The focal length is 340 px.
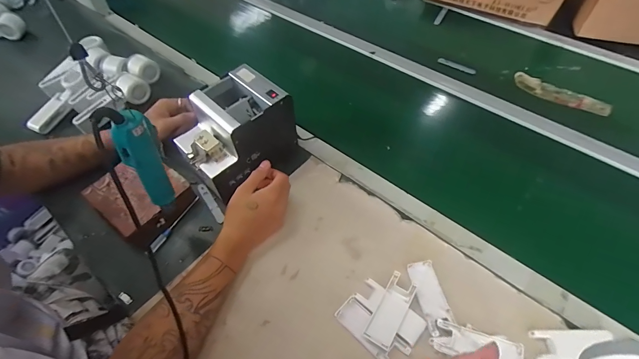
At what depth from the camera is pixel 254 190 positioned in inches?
21.02

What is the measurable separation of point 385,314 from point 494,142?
0.47 m

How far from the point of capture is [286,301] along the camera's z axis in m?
0.50

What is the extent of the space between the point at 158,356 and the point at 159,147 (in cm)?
25.5

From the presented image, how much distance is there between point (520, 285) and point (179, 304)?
48.9 centimetres

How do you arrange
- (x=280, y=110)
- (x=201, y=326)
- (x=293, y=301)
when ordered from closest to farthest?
(x=201, y=326)
(x=293, y=301)
(x=280, y=110)

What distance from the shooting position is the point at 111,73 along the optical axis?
780 mm

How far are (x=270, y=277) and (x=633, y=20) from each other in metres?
1.21

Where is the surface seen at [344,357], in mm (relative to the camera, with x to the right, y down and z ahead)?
(33, 238, 451)

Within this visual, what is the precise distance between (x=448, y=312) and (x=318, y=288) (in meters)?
0.19

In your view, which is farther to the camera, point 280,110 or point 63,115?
point 63,115

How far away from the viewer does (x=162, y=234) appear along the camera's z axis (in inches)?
22.35

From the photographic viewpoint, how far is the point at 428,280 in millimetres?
507

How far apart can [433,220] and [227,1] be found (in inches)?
43.93

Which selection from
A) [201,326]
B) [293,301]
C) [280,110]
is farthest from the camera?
[280,110]

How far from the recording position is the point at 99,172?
637mm

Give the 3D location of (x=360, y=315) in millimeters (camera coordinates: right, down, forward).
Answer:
(58, 192, 477)

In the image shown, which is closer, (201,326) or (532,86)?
(201,326)

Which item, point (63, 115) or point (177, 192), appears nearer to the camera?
point (177, 192)

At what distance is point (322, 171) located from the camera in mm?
640

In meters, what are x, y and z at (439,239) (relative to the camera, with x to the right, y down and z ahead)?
(0.196, 0.097, 0.547)

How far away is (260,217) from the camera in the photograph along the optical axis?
517mm

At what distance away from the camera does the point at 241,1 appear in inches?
47.99
